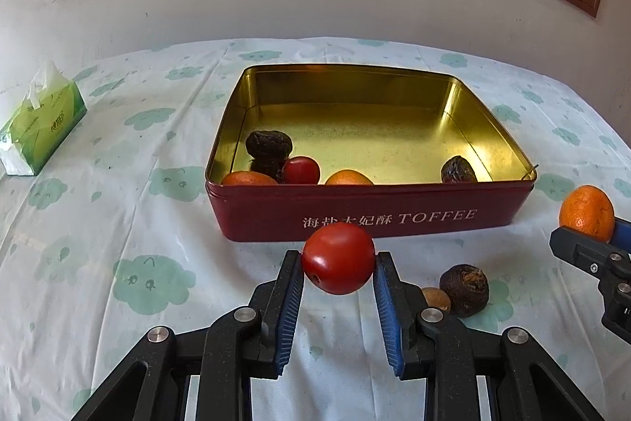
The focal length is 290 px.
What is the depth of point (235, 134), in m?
0.248
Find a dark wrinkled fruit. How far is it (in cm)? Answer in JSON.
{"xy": [465, 282], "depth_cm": 15.4}
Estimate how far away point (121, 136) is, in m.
0.260
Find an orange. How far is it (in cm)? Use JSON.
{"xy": [586, 210], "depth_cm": 11.9}
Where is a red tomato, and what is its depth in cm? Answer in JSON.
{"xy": [339, 253], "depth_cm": 11.0}
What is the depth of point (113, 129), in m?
0.268
